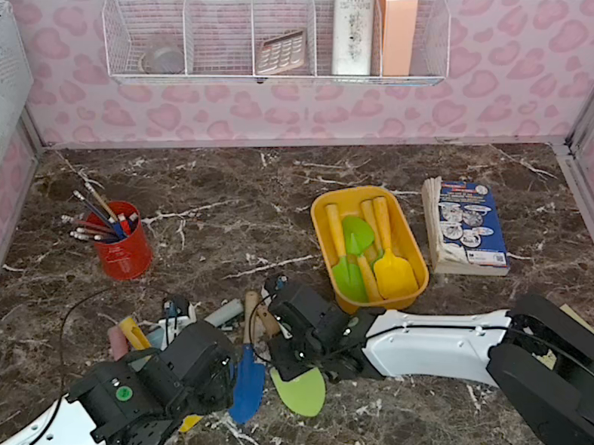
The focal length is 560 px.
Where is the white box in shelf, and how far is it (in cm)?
(354, 14), 93.5 cm
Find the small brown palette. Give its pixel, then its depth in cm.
(275, 53), 96.8 cm
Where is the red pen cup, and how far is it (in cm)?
(126, 256), 96.4 cm
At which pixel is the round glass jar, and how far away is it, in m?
(164, 55), 0.945 m
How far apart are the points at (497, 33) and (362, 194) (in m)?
0.40
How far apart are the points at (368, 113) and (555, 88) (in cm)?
38.8
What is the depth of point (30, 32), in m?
1.07
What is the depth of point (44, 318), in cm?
97.7
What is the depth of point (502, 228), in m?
1.09
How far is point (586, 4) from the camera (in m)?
1.03
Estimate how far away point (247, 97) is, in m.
1.19
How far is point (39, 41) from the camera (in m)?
1.08
